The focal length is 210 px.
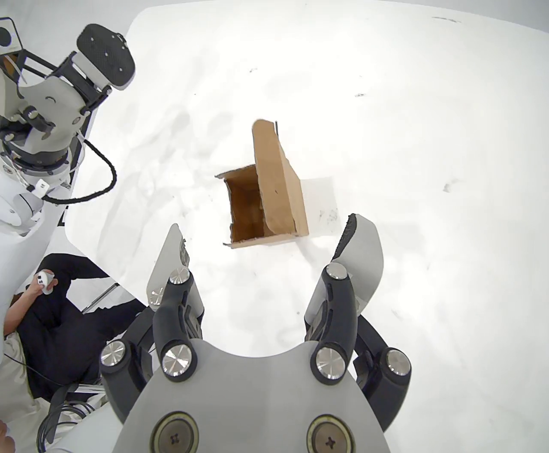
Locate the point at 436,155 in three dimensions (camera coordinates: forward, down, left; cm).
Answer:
(22.9, -8.1, -21.8)

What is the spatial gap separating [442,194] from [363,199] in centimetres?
9.1

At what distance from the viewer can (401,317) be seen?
236 millimetres

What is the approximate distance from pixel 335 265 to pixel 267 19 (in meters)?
0.433

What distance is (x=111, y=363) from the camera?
2.75 inches

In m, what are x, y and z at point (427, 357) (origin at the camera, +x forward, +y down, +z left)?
(0.221, 0.158, -0.203)

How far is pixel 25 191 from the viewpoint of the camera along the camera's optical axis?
0.797ft

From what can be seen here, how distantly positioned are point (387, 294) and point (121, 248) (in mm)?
483

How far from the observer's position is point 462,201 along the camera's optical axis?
217 millimetres

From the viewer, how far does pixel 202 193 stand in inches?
14.08

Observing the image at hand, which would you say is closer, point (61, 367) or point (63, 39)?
point (61, 367)

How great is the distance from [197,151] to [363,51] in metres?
0.300

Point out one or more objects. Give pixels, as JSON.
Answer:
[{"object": "carton", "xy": [279, 192]}]

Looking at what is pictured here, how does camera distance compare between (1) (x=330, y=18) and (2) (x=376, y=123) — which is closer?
(2) (x=376, y=123)

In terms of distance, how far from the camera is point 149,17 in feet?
1.446

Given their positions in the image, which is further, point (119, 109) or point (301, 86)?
point (119, 109)

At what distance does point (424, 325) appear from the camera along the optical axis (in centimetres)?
22.5

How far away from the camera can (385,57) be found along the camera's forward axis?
0.253m
